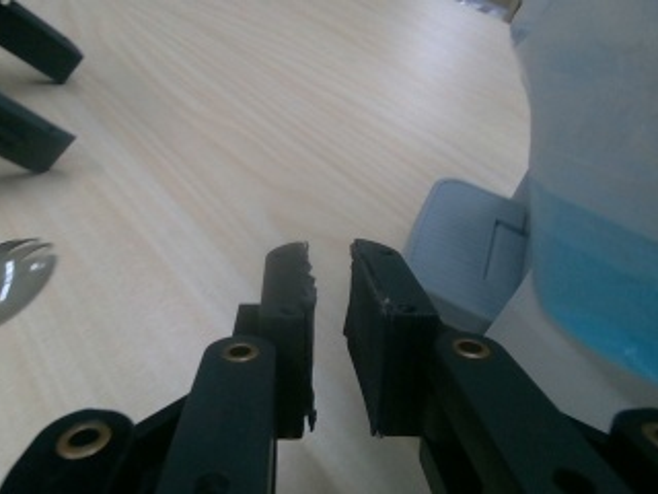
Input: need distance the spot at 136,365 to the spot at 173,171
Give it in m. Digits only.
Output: 0.100
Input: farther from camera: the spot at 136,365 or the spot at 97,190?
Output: spot at 97,190
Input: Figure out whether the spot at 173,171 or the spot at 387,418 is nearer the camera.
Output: spot at 387,418
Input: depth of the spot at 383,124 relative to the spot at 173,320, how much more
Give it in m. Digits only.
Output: 0.113
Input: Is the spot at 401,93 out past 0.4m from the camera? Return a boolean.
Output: false
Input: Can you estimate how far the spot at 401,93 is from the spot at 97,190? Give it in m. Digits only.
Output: 0.199
